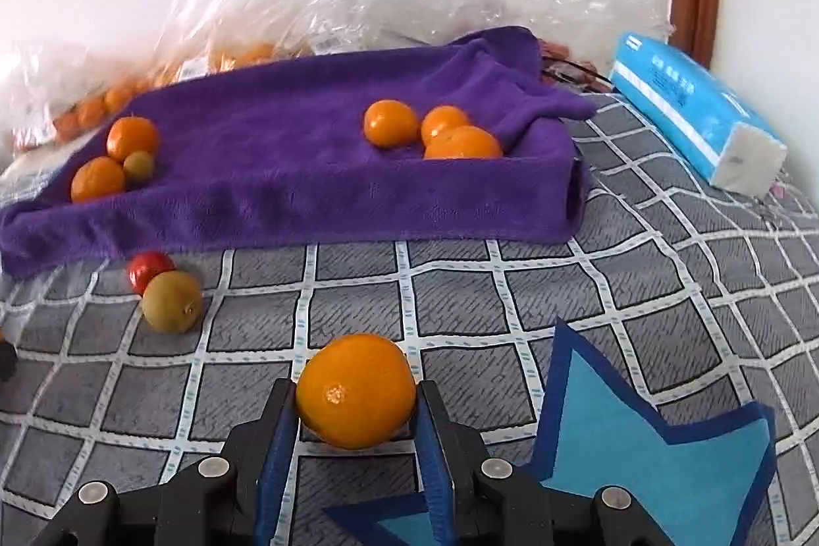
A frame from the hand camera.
To fit around the round orange at <356, 391>, the fingers should spread 3.3 cm.
For the round orange at <356, 391> versus the blue tissue pack, closer to the camera is the round orange.
